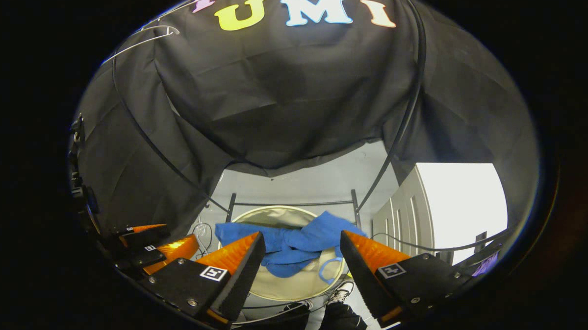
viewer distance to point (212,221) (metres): 1.205
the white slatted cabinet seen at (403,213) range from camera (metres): 0.440
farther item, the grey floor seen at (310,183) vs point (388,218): grey floor seen at (310,183)
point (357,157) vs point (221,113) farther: point (357,157)
